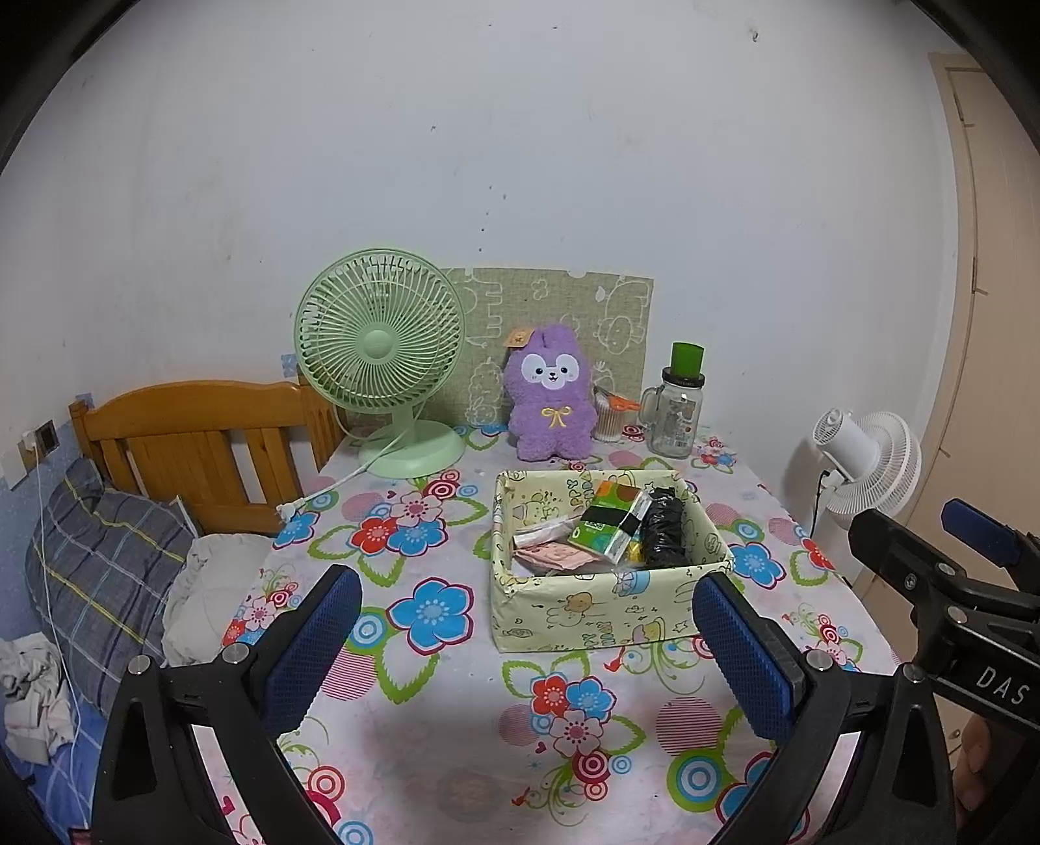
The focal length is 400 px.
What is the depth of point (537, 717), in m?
0.267
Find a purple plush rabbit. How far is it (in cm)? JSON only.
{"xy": [546, 374], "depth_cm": 61.4}
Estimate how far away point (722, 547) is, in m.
0.304
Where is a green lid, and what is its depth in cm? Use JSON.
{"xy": [688, 356], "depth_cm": 57.5}
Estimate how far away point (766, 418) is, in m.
0.782
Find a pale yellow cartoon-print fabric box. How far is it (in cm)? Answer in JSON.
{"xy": [637, 606], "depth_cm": 29.1}
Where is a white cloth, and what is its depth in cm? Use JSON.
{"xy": [221, 564], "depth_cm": 47.7}
